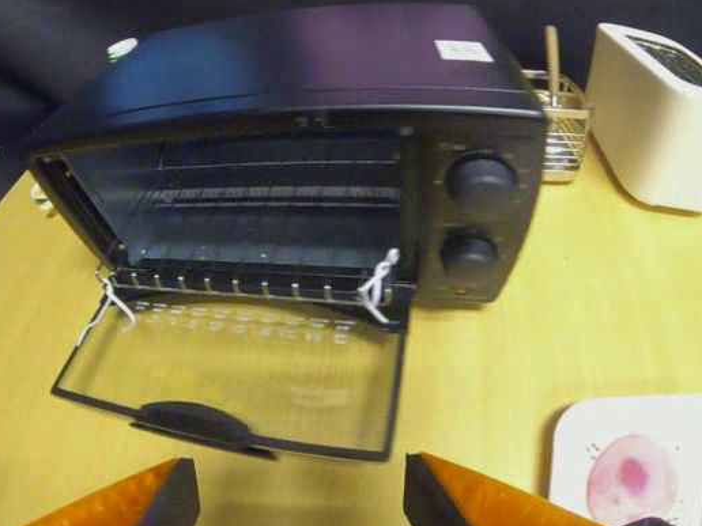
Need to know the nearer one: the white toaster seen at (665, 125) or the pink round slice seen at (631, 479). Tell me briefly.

Pretty sure it's the pink round slice.

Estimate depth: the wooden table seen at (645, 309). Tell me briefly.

I'd say 324 mm.

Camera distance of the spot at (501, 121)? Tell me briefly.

Depth: 194 mm.

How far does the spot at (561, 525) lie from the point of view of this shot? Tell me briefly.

85 mm.

